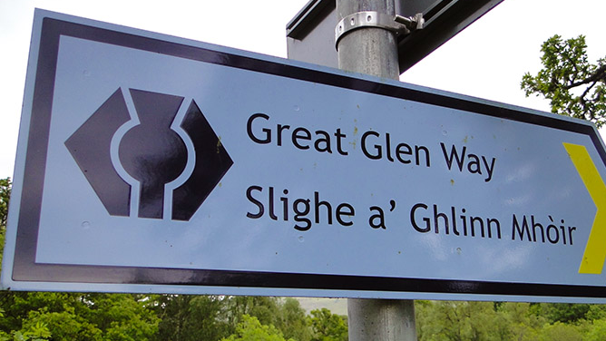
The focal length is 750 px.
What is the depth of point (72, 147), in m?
0.637
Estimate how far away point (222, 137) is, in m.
0.705
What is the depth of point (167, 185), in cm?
66.9
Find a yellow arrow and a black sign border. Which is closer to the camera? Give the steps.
Yellow arrow: pixel (601, 214), depth: about 89.3 cm
Black sign border: pixel (266, 281), depth: about 68.4 cm
Depths: 68.4 < 89.3
Answer: black sign border
